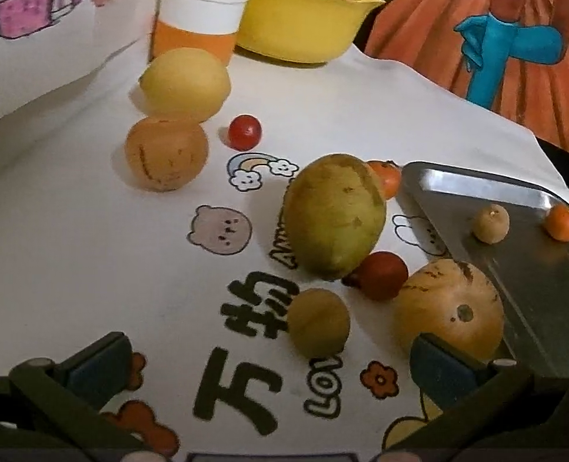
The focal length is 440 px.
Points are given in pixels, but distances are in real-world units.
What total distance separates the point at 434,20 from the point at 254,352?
0.821m

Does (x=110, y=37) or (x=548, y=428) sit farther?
(x=110, y=37)

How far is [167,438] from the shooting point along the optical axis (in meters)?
0.137

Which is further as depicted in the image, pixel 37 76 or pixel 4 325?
pixel 37 76

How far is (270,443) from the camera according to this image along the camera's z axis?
0.479 ft

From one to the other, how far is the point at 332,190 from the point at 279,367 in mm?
83

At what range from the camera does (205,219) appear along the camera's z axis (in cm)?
23.3

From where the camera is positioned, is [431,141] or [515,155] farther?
[515,155]

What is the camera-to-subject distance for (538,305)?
251mm

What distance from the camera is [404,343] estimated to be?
7.29 inches

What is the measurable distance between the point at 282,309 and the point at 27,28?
0.199 m

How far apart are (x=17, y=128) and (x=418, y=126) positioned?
1.243 ft

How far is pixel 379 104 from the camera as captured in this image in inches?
18.06

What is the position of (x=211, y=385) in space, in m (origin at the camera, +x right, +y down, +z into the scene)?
(-0.028, 0.060, 0.159)

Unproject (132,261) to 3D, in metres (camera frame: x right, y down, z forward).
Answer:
(-0.071, 0.014, 0.196)

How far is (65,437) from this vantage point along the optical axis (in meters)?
0.064

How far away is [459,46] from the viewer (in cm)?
79.3
